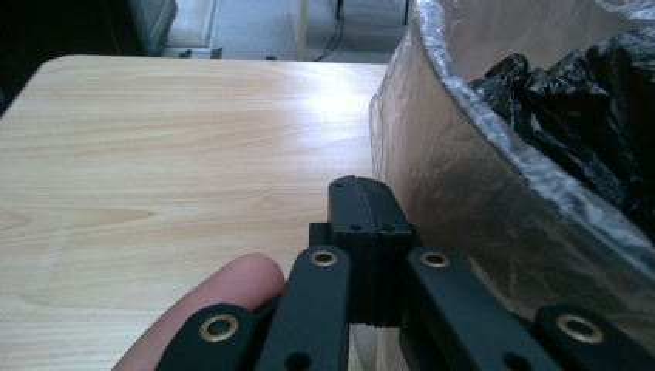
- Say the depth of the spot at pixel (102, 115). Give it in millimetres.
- About 272 millimetres.
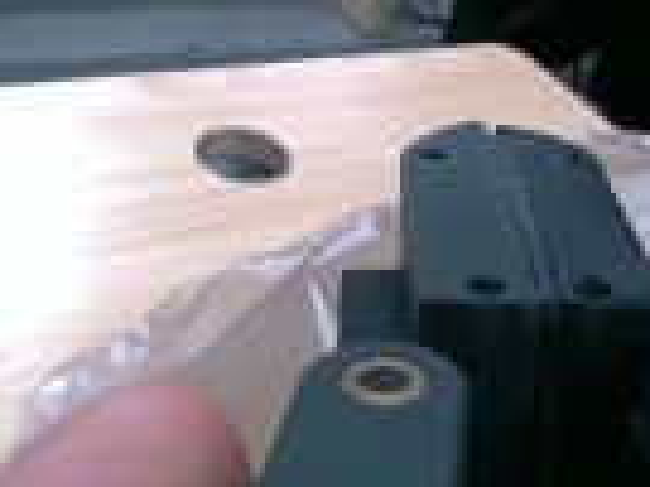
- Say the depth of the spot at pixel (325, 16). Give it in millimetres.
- About 2136 millimetres.
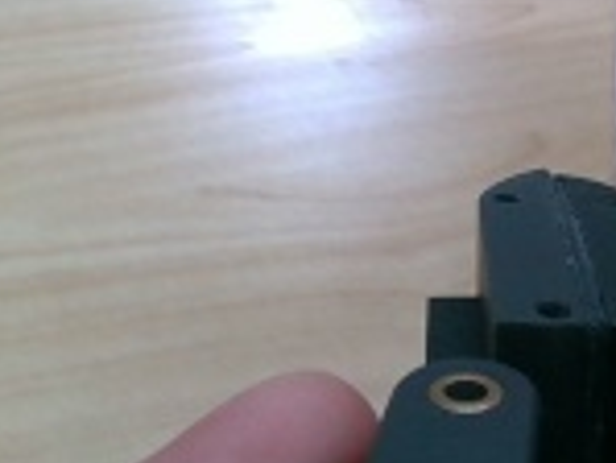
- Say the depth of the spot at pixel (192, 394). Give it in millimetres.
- About 205 millimetres.
